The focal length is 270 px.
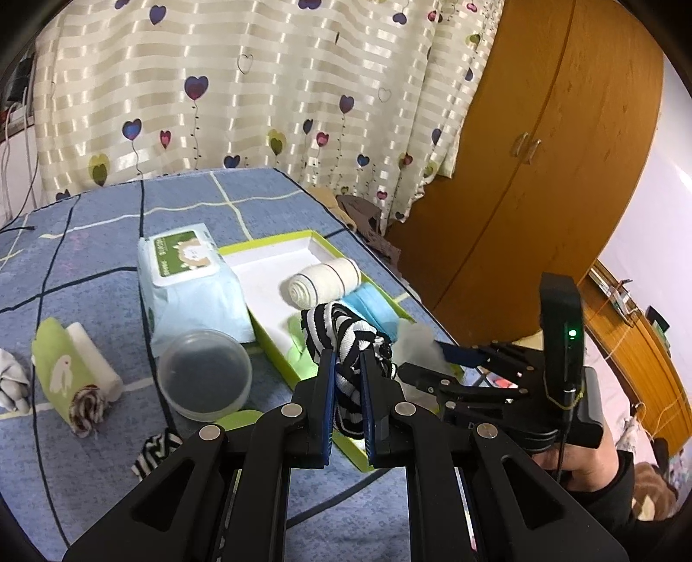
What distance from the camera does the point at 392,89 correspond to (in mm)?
667

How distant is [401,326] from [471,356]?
7.6 cm

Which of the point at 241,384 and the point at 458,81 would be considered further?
the point at 458,81

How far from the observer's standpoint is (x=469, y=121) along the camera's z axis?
77.6 cm

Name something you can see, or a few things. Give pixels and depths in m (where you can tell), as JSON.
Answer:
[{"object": "green rolled cloth", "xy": [70, 372]}, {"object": "grey cloth", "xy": [418, 340], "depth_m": 0.248}, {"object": "black-and-white striped sock", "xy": [341, 332], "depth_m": 0.124}, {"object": "clear round tub", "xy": [205, 374]}, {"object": "wooden wardrobe", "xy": [540, 152], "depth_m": 0.616}]

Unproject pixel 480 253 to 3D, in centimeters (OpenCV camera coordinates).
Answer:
(51.9, -13.7, 91.1)

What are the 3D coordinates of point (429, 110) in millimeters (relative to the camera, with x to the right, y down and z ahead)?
(297, -621, 735)

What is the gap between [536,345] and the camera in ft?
2.49

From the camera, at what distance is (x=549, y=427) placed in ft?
0.35

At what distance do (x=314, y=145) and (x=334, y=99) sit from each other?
0.16m

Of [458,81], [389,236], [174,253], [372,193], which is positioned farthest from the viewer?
[389,236]

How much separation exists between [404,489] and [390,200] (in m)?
0.99

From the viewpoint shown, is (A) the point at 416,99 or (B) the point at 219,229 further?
(A) the point at 416,99

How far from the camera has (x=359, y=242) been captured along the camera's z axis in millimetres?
435

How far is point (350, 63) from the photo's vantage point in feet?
1.87

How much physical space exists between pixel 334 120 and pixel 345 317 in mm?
801

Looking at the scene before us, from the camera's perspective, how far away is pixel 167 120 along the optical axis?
41.6 cm

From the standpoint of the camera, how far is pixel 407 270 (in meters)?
1.19
